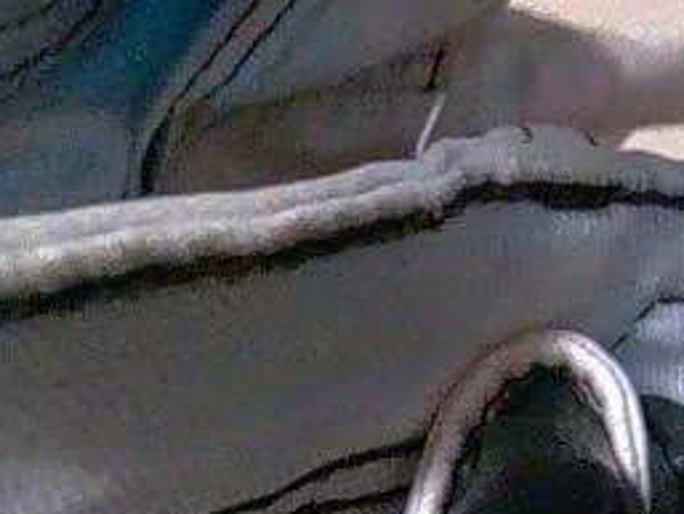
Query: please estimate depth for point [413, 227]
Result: 8.5 cm
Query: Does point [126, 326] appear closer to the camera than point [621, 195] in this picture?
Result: yep
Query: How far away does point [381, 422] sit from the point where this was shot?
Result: 9.2 cm
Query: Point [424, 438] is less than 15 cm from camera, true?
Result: yep
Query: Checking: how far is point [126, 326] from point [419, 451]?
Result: 3.4 cm
